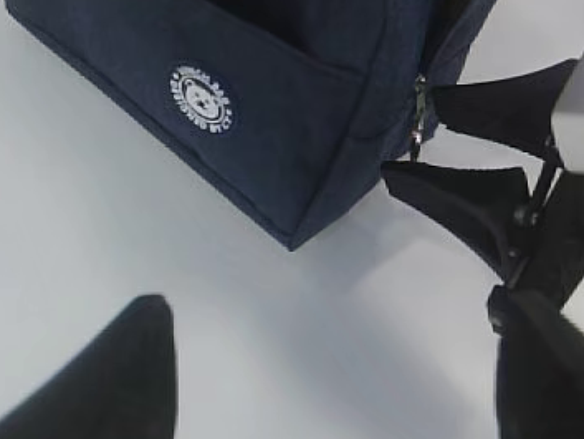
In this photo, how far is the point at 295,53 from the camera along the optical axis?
30.0 cm

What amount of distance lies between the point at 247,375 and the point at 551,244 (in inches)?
6.83

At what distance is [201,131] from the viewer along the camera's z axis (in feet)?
1.243

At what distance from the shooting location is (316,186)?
13.97 inches

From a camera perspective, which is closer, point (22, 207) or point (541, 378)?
point (541, 378)

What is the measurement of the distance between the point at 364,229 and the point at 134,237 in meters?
0.116

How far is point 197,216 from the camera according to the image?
1.368 ft

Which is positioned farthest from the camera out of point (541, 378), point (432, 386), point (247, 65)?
point (432, 386)

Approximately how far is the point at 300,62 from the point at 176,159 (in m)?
0.144

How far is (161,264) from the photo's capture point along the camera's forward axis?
405mm

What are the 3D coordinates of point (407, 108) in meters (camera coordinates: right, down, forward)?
(0.048, -0.046, 0.335)

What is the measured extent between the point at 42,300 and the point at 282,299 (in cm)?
11.2

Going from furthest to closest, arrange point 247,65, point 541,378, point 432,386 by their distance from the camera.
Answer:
point 432,386 > point 247,65 > point 541,378

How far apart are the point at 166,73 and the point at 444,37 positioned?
127 millimetres

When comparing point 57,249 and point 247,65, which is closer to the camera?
point 247,65

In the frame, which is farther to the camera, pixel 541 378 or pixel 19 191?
pixel 19 191

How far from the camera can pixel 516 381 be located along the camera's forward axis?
11.0 centimetres

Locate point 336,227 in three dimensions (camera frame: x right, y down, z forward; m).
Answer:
(0.023, 0.004, 0.422)

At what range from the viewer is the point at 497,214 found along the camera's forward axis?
0.281 metres

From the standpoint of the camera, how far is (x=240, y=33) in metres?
0.307

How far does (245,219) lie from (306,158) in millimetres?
85

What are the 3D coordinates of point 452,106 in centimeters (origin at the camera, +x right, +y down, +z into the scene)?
(6.4, -4.5, 31.8)

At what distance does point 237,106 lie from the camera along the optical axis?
344 millimetres
